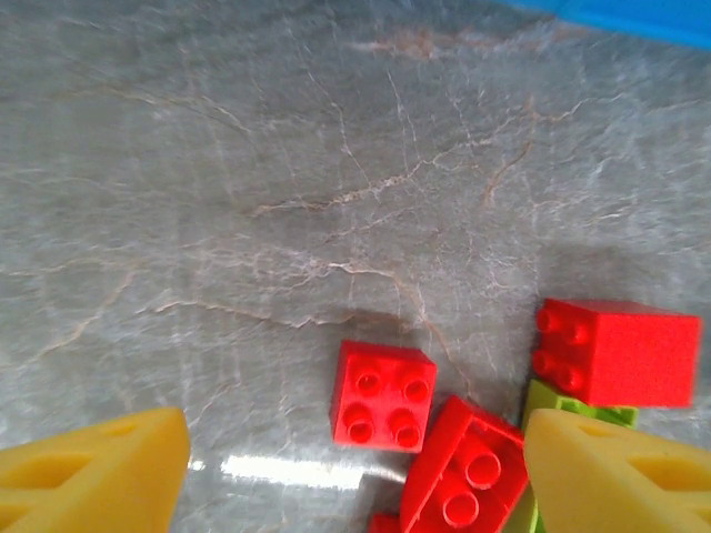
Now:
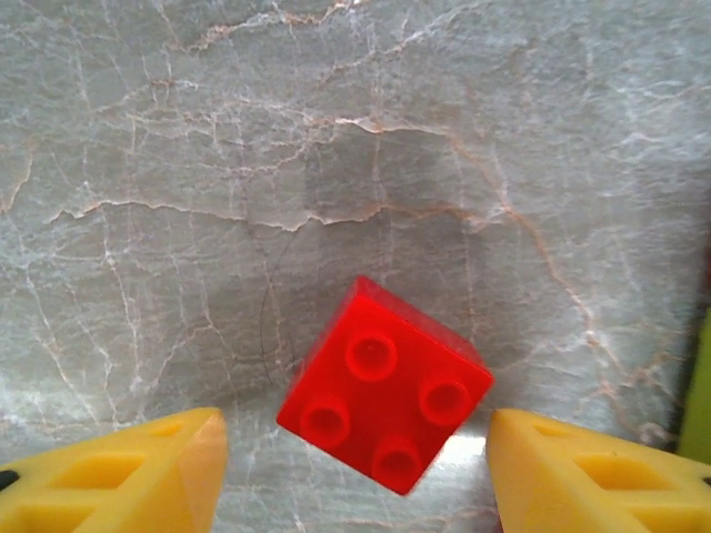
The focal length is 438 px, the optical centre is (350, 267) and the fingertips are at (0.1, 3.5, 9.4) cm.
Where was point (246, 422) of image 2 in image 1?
[255, 448]
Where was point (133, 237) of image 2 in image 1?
[194, 325]
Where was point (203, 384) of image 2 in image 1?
[230, 423]
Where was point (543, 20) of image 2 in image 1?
[447, 219]
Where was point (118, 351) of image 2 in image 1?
[173, 399]
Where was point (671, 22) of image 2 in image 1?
[511, 227]
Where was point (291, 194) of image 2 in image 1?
[299, 305]
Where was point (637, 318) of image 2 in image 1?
[494, 385]
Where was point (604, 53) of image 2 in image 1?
[478, 239]
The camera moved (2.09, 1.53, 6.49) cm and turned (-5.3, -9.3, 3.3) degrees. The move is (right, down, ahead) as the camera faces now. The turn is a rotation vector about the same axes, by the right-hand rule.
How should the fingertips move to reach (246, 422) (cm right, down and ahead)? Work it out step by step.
In image 1: (255, 448)
Lens distortion: small
With the camera's turn undone = (255, 448) rotated by (5.3, 9.3, -3.3) degrees = (338, 402)
Parallax in x = 338 − 246 = 92 px
Pixels from centre = 338 − 350 = -12 px
Depth = (focal length × move right − pixels from centre × move ahead) / parallax = (438 × 2.09 − (-12) × 6.49) / 92 = (915.42 − (-77.88)) / 92 = 993.3 / 92 = 10.8 cm
Right of the camera = (x − centre x) × depth / focal length = (246 − 350) × 10.8 / 438 = -2.6 cm
Down from the camera = (y − centre y) × depth / focal length = (422 − 267) × 10.8 / 438 = 3.8 cm
From the fingertips = (right, down, depth) − fingertips = (-2.6, 3.8, 10.8) − (0.1, 3.5, 9.4) = (-2.7, 0.3, 1.4) cm
Between the fingers? maybe
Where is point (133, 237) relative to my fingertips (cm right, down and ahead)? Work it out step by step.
In image 1: (194, 325)
Lens distortion: small
With the camera's turn undone = (194, 325) rotated by (5.3, 9.3, -3.3) degrees = (274, 289)
Parallax in x = 274 − 133 = 141 px
Pixels from centre = 274 − 350 = -76 px
Depth = (focal length × move right − pixels from centre × move ahead) / parallax = (438 × 2.09 − (-76) × 6.49) / 141 = (915.42 − (-493.24)) / 141 = 1408.66 / 141 = 10.0 cm
Right of the camera = (x − centre x) × depth / focal length = (133 − 350) × 10.0 / 438 = -5.0 cm
Down from the camera = (y − centre y) × depth / focal length = (237 − 267) × 10.0 / 438 = -0.7 cm
From the fingertips = (right, down, depth) − fingertips = (-5.0, -0.7, 10.0) − (0.1, 3.5, 9.4) = (-5.1, -4.2, 0.6) cm
Between the fingers? no
